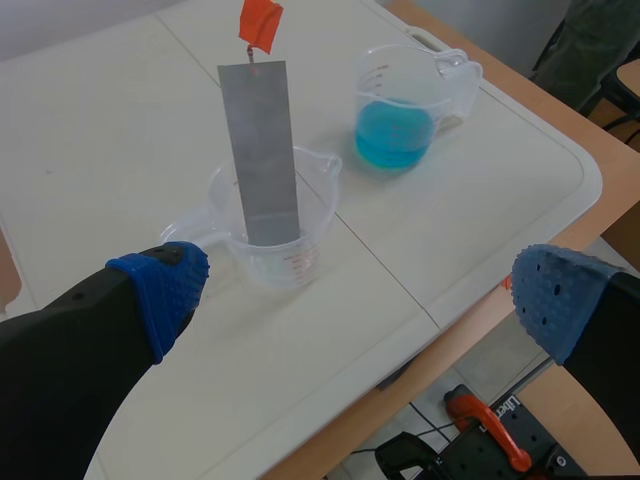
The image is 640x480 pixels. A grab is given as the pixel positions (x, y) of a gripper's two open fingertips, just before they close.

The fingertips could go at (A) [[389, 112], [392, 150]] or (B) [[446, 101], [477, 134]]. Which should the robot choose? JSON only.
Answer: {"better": "A", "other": "misses"}

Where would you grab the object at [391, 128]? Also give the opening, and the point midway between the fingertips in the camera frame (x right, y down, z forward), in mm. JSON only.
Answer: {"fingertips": [[348, 107], [444, 129]], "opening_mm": 89, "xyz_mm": [66, -116, 355]}

